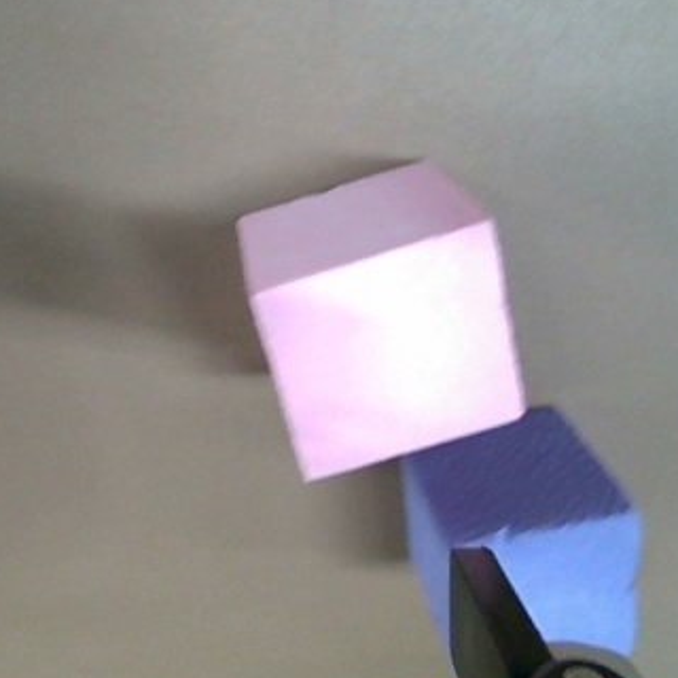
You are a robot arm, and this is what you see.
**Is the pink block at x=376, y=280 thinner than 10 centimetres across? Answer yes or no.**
Yes

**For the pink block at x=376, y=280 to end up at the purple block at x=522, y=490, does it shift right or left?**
Right

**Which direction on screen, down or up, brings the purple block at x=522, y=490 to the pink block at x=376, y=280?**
Up

